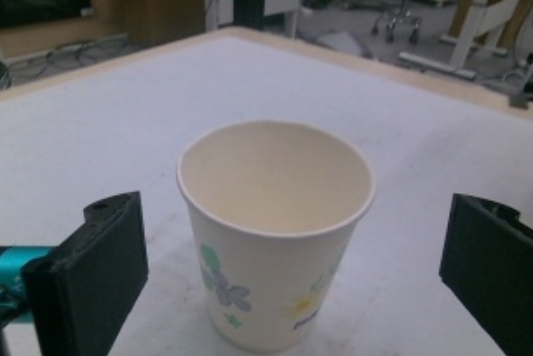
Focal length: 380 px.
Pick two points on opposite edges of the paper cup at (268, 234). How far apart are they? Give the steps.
True size: about 5.8 cm
Edge pixels: (199, 251), (364, 211)
Apparent size = sqrt((364 - 199)^2 + (251 - 211)^2) = 170 px
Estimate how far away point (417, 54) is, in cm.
261.8
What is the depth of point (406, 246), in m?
0.227
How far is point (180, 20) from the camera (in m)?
2.372
